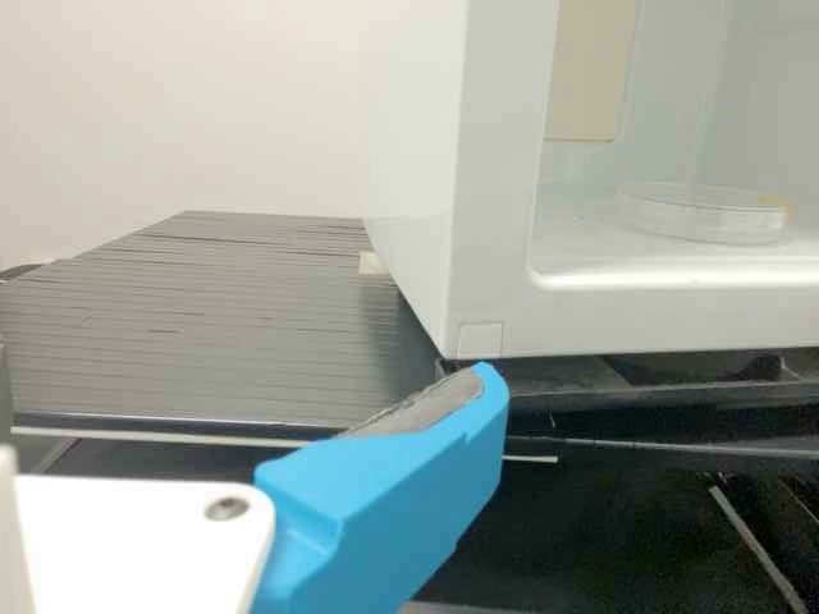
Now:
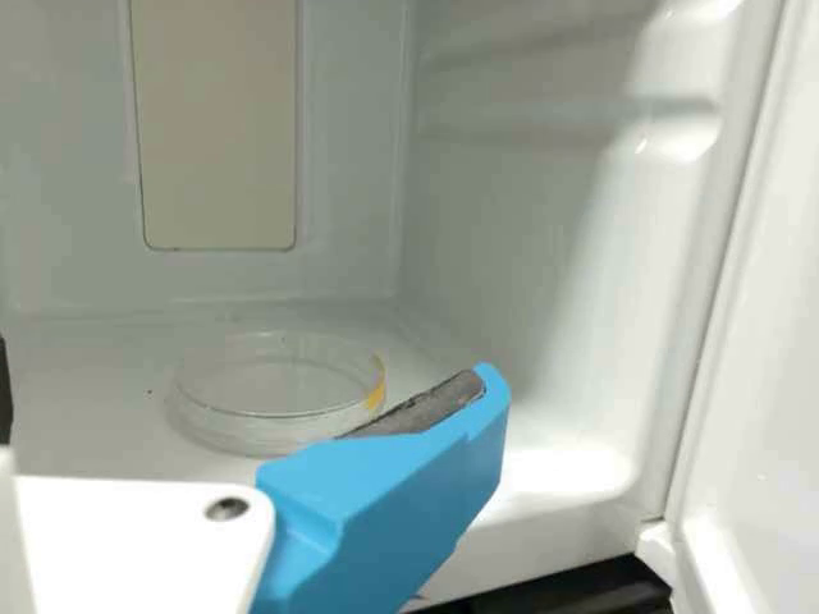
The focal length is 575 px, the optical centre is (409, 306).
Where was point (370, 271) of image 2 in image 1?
[677, 158]
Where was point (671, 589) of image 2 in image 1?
out of view
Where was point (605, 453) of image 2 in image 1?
out of view
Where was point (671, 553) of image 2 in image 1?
out of view
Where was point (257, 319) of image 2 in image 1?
[587, 193]
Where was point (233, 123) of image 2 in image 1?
[587, 24]
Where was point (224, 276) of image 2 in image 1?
[557, 159]
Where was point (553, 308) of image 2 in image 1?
out of view
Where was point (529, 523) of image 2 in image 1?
out of view
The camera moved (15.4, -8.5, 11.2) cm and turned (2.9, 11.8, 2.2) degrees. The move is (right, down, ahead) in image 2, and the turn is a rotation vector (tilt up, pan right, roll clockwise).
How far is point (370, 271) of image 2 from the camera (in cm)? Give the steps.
Match in image 1: (677, 158)
Lens distortion: small
With the camera's turn undone = (677, 158) rotated by (-2.9, -11.8, -2.2) degrees = (537, 190)
Disparity in x = 537 - 370 = 167 px
Pixels from centre = 537 - 409 = 128 px
Depth = (focal length * move right - pixels from centre * move ahead) / disparity = (575 * 15.4 - 128 * 11.2) / 167 = (8855 - 1433.6) / 167 = 7421.4 / 167 = 44.4 cm
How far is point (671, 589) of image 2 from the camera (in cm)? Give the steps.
Match in image 1: out of view, so can't triangulate
Depth ≈ 23.8 cm
